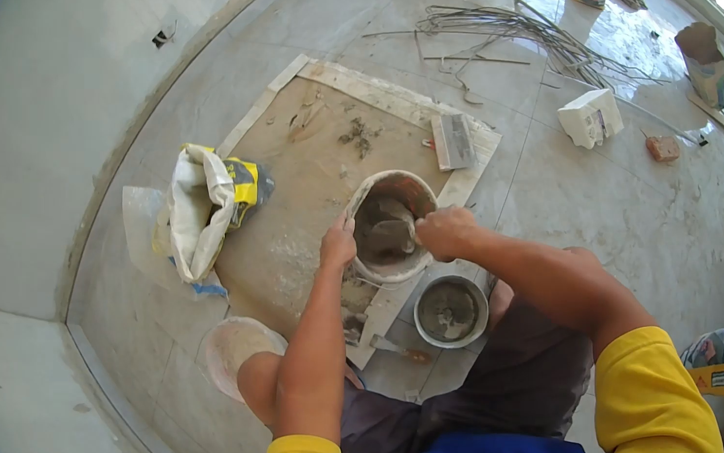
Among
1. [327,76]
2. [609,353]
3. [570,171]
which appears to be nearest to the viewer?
[609,353]

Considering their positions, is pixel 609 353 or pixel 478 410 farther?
pixel 478 410

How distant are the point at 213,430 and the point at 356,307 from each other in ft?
2.390

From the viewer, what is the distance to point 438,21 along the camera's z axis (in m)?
1.058

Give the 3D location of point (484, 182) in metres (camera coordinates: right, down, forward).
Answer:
(0.365, -0.134, 0.841)

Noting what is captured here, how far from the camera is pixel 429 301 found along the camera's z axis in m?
0.770

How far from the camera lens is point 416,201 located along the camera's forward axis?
0.724 metres

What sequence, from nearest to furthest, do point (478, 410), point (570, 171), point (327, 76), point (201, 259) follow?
1. point (478, 410)
2. point (201, 259)
3. point (570, 171)
4. point (327, 76)

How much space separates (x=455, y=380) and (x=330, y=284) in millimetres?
504

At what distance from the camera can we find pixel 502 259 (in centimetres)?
32.3

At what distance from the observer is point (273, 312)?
2.696 ft

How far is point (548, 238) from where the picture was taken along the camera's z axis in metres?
0.772

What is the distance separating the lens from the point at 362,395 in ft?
1.445

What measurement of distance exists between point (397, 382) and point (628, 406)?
0.675 metres

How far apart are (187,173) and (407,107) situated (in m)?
0.694

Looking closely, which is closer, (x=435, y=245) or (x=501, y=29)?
(x=435, y=245)

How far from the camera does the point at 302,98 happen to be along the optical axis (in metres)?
0.985

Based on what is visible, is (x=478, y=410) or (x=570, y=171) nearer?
(x=478, y=410)

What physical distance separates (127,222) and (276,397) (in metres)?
0.786

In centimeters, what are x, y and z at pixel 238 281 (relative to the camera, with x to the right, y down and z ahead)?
(-38.1, 16.6, 85.2)

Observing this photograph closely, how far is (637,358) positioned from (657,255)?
0.919 metres

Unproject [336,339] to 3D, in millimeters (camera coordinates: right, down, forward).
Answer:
(-36, 152, 385)

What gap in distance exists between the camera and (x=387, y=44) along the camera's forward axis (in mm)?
1072
